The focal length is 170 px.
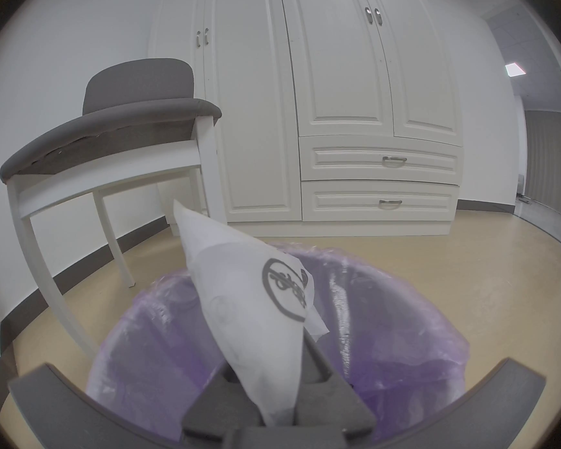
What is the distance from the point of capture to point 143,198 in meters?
0.897

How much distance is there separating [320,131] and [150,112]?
613mm

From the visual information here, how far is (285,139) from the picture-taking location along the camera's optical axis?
0.653 m

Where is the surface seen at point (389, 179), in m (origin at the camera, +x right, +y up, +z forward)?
(0.458, 0.194, 0.628)

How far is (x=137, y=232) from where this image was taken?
2.780 feet

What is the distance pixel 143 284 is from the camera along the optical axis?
487 millimetres

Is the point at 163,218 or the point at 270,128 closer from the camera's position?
the point at 270,128

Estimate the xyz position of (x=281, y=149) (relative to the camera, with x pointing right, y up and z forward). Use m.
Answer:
(0.005, 0.311, 0.668)

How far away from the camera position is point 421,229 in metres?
0.683

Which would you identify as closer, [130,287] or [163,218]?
[130,287]

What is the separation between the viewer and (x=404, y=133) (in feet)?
1.835

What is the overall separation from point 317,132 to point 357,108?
0.646ft

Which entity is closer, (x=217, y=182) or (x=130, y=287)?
(x=217, y=182)

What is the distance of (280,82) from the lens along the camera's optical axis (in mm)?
569

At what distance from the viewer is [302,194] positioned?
724 millimetres

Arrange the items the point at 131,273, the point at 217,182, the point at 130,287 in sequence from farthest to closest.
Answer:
the point at 131,273, the point at 130,287, the point at 217,182

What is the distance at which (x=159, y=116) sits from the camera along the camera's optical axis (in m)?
0.157

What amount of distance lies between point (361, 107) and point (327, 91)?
15.1cm

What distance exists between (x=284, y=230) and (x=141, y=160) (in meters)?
0.680

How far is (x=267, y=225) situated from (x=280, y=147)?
1.205ft

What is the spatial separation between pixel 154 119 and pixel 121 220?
96.7cm

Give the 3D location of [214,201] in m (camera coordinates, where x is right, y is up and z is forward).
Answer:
(-0.098, 0.036, 0.240)

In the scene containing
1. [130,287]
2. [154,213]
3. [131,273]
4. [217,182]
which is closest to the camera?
[217,182]
